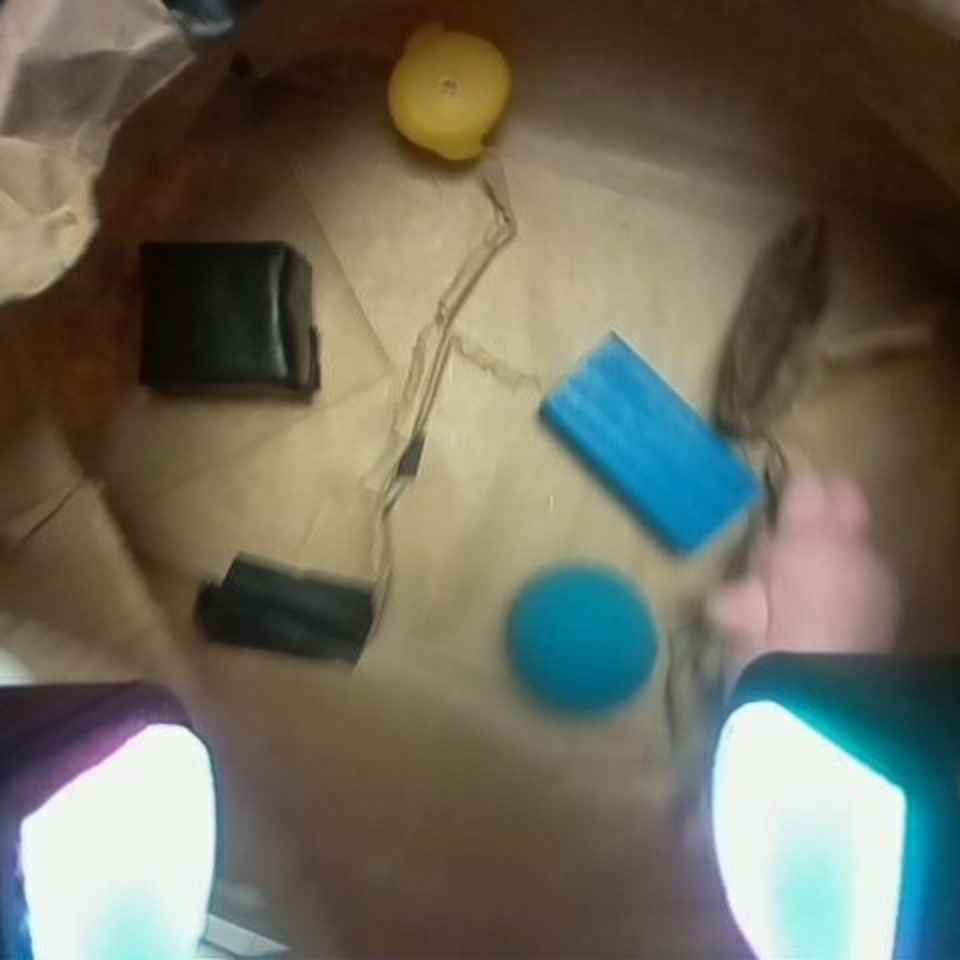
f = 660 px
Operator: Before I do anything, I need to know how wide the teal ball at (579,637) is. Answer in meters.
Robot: Just about 0.043 meters.
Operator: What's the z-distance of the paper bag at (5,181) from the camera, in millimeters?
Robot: It's about 111 millimeters away.
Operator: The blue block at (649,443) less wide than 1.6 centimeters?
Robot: No.
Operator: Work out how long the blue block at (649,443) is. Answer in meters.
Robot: My estimate is 0.062 meters.
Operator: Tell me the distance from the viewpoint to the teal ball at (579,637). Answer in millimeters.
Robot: Approximately 185 millimeters.
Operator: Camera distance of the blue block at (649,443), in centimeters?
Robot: 18.8 centimeters.
